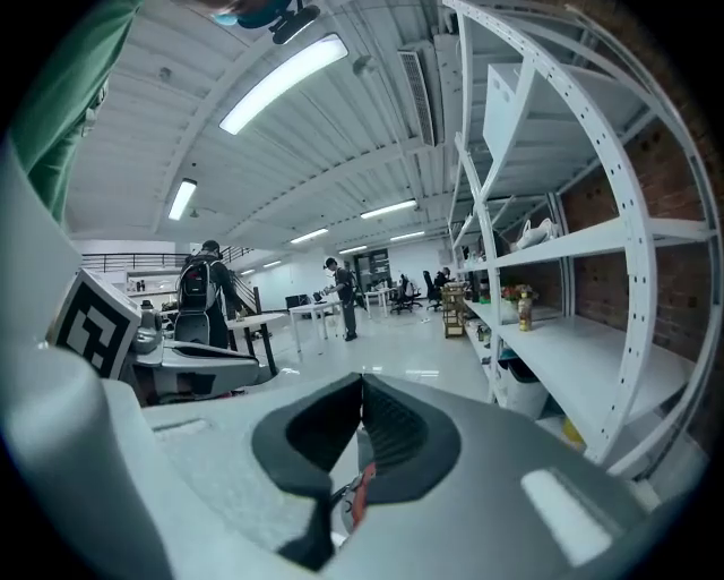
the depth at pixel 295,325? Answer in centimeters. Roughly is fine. 277 cm
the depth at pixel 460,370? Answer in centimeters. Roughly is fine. 147 cm
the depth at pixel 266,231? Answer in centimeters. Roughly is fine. 416 cm
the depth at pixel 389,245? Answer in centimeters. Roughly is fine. 518 cm
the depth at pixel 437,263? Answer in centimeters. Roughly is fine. 487 cm
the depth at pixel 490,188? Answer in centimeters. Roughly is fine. 71 cm
